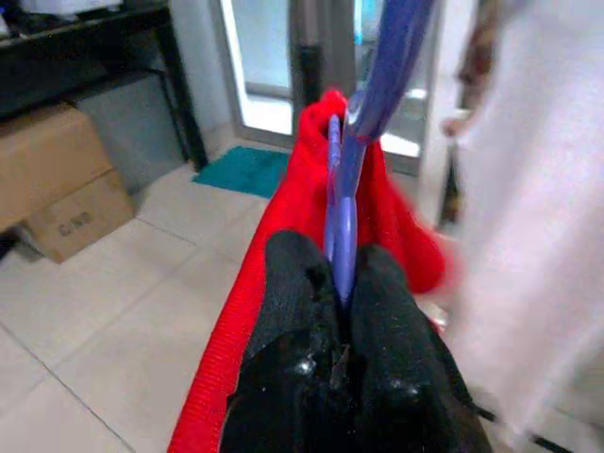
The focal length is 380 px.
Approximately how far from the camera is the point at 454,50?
80.0 cm

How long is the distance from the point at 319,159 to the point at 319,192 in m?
0.016

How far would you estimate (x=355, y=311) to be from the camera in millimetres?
71

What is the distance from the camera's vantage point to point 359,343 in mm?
64

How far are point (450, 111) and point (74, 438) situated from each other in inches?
43.17

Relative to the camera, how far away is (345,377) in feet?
0.202

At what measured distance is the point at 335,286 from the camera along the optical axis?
7.8 centimetres

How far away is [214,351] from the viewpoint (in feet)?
0.325

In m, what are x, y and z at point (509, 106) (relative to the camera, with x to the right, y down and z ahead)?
(0.208, -0.118, 0.383)

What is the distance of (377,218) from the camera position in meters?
0.121

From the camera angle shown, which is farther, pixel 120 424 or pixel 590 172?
pixel 120 424

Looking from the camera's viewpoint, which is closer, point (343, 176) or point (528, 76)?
point (343, 176)

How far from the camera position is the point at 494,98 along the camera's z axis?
1.328 ft

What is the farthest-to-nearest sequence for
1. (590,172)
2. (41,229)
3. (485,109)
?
(41,229), (485,109), (590,172)

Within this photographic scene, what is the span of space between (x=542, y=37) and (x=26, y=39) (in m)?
1.275

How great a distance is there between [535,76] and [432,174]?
622mm

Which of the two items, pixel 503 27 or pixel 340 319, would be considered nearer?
pixel 340 319

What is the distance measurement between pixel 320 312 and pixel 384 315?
0.037ft

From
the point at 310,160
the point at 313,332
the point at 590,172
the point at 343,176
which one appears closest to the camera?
the point at 313,332

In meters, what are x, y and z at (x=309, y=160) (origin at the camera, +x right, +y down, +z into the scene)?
(0.002, -0.024, 0.145)

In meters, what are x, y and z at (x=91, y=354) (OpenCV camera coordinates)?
(-0.548, 0.339, 0.975)

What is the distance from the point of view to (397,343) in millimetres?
61
